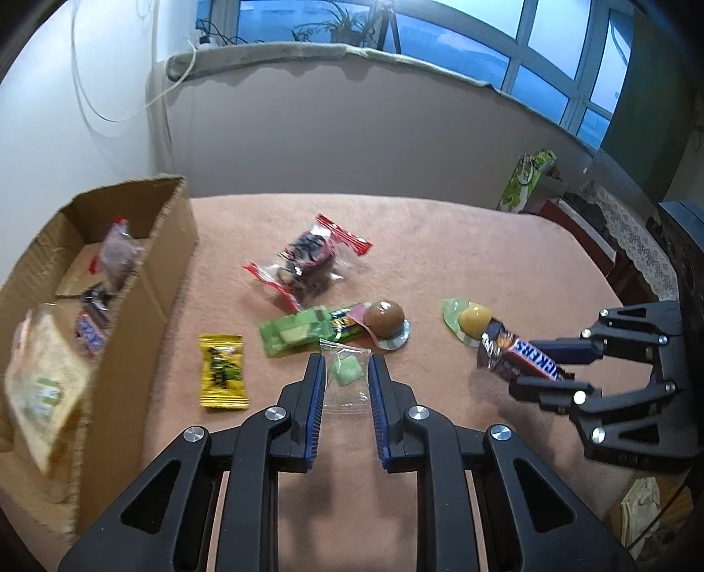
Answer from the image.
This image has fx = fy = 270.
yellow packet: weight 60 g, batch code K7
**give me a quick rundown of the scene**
Several wrapped candies and snacks are spread out on a pinkish table, with an open box holding more snacks on the left. Black gripper jaws come in from the bottom, and another black gripper on the right is at a Snickers bar. There's a low wall with windows behind the table.

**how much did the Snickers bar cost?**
I can't tell the price of the Snickers from the photo.

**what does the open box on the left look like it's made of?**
It looks like brown cardboard.

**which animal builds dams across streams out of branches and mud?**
Beavers build dams out of branches and mud.

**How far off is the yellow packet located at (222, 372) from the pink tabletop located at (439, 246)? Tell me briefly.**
23.0 centimetres

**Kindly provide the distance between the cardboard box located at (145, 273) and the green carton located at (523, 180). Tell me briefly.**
approx 102.1 centimetres

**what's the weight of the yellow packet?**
60 g

